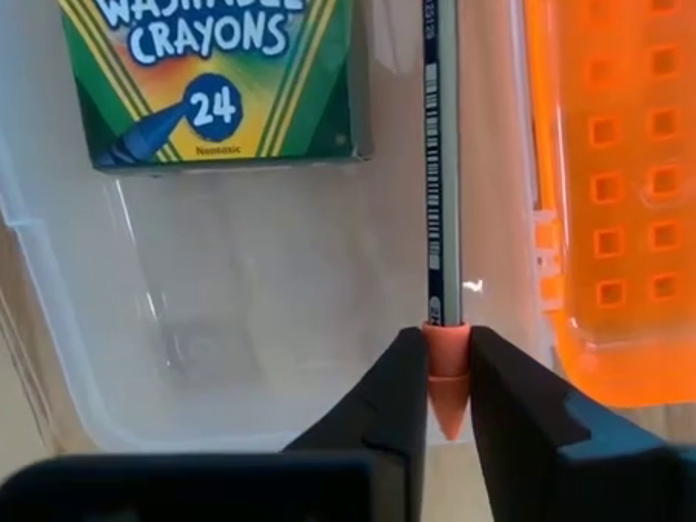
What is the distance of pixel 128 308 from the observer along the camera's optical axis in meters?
0.17

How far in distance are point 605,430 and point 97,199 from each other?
0.15 m

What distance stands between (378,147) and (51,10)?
0.315 ft

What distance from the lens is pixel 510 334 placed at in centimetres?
15.4

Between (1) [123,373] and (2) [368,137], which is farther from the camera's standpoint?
(1) [123,373]

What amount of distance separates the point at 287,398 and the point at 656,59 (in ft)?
0.51

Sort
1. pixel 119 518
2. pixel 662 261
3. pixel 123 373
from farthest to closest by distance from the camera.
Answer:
pixel 123 373
pixel 662 261
pixel 119 518

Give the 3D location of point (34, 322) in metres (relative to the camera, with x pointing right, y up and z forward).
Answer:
(-0.103, -0.021, 0.176)

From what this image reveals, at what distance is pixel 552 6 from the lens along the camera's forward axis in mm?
132

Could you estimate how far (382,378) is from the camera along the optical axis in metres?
0.08

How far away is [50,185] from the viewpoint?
161 millimetres

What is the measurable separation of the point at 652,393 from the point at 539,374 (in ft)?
0.31

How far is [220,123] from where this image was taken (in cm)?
12.7

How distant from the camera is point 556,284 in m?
0.15

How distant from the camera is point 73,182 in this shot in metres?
0.16

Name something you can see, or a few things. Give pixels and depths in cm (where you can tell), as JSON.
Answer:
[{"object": "clear box", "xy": [211, 401]}, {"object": "crayons", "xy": [211, 68], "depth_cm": 12.4}, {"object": "pencil", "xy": [433, 156], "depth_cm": 9.8}]

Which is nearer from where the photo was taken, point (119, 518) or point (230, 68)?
point (119, 518)

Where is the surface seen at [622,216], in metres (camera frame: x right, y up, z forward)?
(0.084, 0.014, 0.143)
